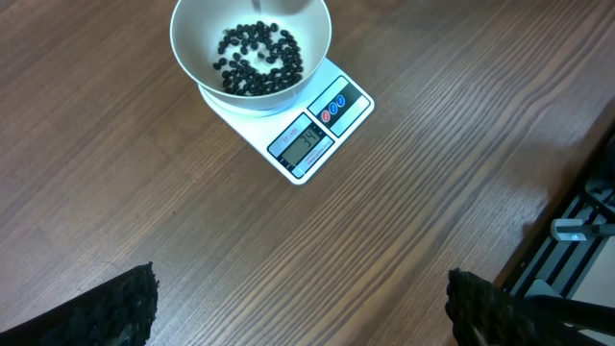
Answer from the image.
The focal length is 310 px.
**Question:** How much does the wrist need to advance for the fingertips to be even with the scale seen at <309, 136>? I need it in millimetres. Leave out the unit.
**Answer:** 294

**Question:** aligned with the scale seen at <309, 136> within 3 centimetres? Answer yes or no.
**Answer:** No

